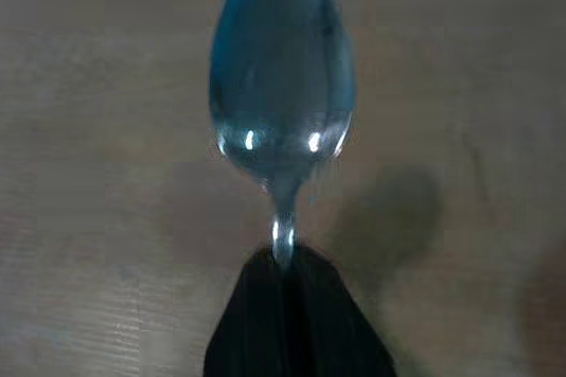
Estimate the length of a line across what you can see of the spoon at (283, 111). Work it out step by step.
Physical span ~ 3.7 cm
Edge pixels: (210, 111), (353, 111)
Apparent span = 353 - 210 = 143 px
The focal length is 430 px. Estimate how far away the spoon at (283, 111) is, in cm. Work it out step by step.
Depth = focal length * physical span / apparent span = 430 * 3.7 / 143 = 11.1 cm
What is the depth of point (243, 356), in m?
0.070
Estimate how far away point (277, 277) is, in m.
0.088
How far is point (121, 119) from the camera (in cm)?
21.2
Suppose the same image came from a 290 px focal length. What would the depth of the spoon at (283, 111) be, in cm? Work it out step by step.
Depth = focal length * physical span / apparent span = 290 * 3.7 / 143 = 7.5 cm
